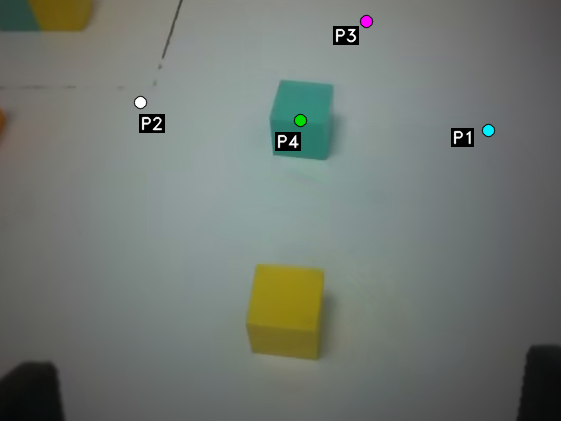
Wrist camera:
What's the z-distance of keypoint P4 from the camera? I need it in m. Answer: Estimated at 0.408 meters.
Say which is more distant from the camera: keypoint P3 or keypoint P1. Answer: Looks like keypoint P3.
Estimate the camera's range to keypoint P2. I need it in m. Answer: Around 0.480 meters.
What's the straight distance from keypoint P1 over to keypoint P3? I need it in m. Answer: I get 0.150 meters.
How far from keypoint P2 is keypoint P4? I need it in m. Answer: 0.140 meters
